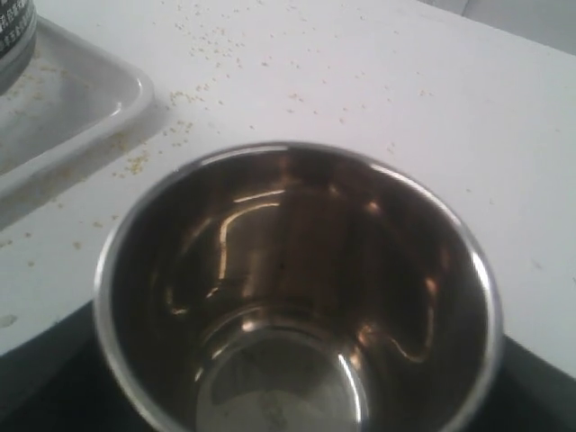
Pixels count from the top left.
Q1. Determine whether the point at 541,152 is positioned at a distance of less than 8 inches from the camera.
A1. nope

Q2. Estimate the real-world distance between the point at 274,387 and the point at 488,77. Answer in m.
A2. 0.28

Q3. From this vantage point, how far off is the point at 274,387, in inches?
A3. 5

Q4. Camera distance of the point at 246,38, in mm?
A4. 307

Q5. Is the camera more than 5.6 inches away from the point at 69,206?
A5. yep

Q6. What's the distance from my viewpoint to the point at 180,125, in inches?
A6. 9

